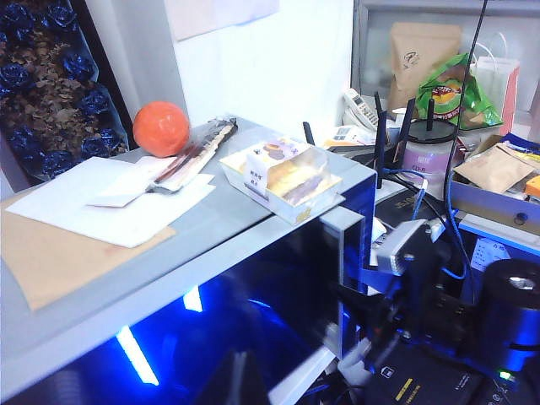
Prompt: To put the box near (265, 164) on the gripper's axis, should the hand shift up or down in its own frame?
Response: down

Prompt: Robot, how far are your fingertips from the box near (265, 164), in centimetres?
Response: 32.5

